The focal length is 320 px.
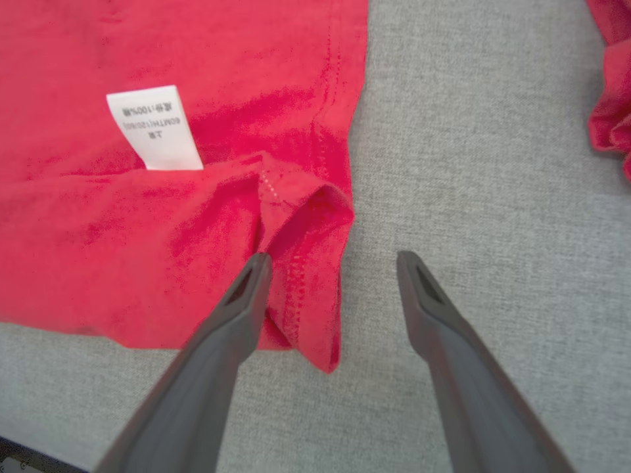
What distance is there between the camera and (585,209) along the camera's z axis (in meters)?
0.124

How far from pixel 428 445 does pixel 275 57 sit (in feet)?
0.587

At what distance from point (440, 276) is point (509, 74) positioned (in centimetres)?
9.4

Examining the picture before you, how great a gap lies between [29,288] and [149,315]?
0.228 ft

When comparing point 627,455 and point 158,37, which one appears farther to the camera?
point 158,37

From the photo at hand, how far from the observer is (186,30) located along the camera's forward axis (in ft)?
0.533

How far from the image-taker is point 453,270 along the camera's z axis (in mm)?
128

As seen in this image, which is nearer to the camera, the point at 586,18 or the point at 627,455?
the point at 627,455

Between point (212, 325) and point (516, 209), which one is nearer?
point (212, 325)

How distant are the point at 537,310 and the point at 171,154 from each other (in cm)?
15.8

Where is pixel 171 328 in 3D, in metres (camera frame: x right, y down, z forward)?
(-0.058, 0.037, 0.132)

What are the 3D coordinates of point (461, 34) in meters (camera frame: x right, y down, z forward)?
(0.067, -0.092, 0.144)

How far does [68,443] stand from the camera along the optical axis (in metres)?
0.155

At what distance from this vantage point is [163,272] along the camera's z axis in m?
0.131

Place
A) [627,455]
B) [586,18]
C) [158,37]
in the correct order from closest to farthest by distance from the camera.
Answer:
[627,455] → [586,18] → [158,37]

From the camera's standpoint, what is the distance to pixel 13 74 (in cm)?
17.6

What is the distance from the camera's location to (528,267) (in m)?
0.124

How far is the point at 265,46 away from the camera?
0.154 metres

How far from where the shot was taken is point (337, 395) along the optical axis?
0.130 meters

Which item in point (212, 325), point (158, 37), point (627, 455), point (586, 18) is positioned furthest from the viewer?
point (158, 37)

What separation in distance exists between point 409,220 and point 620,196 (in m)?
0.083

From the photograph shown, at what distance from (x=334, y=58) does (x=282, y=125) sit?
40 mm

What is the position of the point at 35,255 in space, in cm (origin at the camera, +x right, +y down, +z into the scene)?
(-13.4, 0.9, 15.2)
